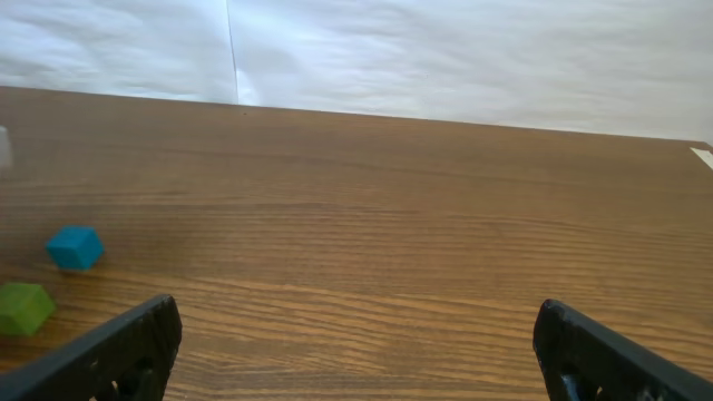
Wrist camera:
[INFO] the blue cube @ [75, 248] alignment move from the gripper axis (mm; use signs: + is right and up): -240, -104
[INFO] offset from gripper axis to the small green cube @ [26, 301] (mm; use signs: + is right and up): -239, -111
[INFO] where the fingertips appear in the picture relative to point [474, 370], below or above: above
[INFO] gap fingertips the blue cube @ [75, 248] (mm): 314
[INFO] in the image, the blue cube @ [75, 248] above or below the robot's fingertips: above
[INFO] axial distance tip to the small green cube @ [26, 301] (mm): 119
